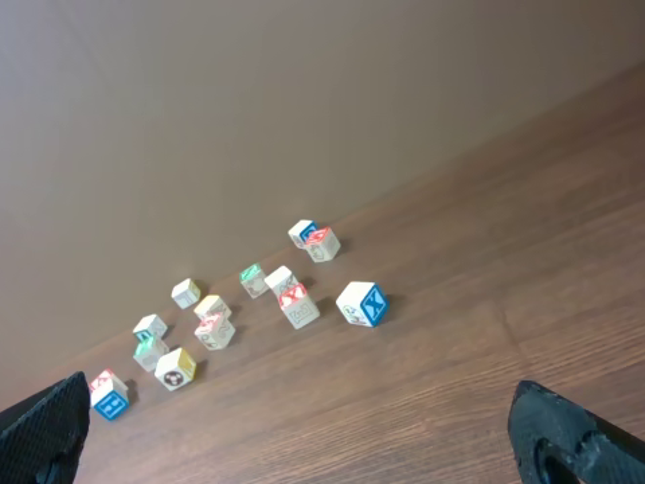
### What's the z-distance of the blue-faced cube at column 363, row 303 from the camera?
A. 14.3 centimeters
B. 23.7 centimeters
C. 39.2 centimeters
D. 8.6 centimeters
C.

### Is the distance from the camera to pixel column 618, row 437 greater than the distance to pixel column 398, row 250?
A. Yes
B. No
B.

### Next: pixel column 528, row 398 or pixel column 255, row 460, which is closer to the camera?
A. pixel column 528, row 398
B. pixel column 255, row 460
A.

